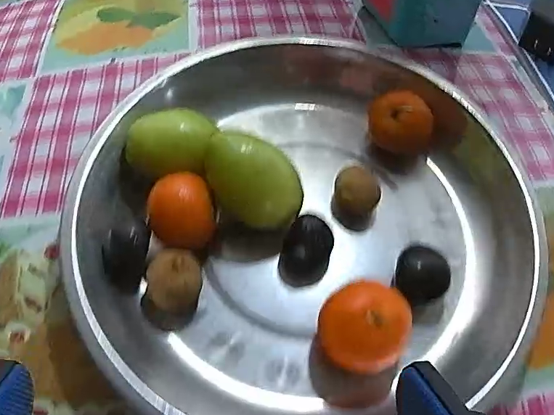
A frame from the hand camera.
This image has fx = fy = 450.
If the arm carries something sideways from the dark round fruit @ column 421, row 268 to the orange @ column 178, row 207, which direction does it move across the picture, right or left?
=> left
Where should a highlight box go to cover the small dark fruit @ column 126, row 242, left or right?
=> left
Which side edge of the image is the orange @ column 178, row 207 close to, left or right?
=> left
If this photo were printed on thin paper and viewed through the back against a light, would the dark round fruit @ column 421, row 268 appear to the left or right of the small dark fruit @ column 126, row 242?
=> left
